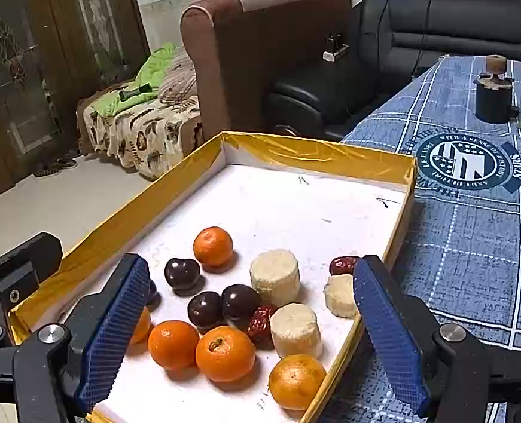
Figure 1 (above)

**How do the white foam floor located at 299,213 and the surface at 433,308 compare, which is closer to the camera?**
The surface at 433,308.

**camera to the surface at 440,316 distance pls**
9.2 inches.

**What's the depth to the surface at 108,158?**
95.6 inches.

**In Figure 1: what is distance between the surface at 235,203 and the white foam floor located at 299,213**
2.6 inches.

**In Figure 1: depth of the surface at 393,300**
3.6 inches.

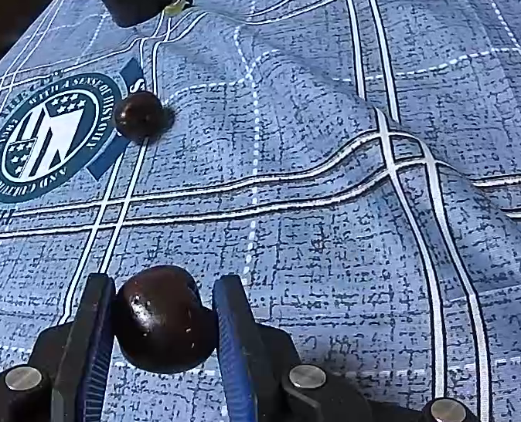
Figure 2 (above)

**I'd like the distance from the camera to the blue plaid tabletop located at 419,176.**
6.0 inches.

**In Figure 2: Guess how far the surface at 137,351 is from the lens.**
4.2 inches.

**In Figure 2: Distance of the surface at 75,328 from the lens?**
3.5 inches.

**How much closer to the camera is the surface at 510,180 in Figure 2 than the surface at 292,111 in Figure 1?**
47.4 inches.

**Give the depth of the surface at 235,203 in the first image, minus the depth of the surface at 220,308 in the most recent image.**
10.3 inches.

